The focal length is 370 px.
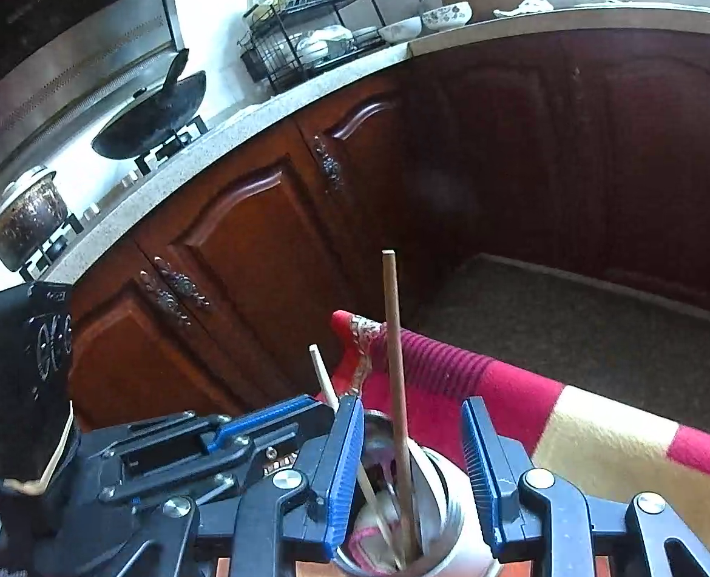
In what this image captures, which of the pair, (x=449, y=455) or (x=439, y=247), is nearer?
(x=449, y=455)

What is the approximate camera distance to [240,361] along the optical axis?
30.78 inches

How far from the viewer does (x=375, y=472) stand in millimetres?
186

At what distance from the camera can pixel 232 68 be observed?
1.087 m

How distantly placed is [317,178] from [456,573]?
77.2 cm

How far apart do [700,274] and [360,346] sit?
847 mm

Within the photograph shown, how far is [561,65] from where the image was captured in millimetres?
596

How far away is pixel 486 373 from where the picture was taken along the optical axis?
288 millimetres

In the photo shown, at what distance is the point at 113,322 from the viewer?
1.947ft

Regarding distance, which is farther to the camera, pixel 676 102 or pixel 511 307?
pixel 511 307

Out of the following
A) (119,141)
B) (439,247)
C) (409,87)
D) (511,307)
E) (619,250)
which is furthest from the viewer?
(439,247)

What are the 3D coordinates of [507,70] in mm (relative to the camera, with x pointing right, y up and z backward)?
(325, 507, -700)

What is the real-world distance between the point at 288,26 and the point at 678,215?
4.245 ft

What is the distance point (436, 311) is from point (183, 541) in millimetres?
1136

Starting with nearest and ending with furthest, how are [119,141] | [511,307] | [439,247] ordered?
[119,141] < [511,307] < [439,247]

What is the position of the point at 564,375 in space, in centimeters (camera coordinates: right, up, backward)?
(51.0, -21.2, -79.8)

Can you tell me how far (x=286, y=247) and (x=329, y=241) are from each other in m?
0.112

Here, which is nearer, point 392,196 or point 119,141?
point 119,141

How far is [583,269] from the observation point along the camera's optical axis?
3.059ft

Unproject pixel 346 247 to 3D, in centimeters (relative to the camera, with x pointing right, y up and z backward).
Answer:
(-2.0, 9.9, -89.9)

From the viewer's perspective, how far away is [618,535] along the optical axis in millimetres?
50

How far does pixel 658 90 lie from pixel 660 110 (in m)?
0.045

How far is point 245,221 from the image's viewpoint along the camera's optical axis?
72.4 centimetres
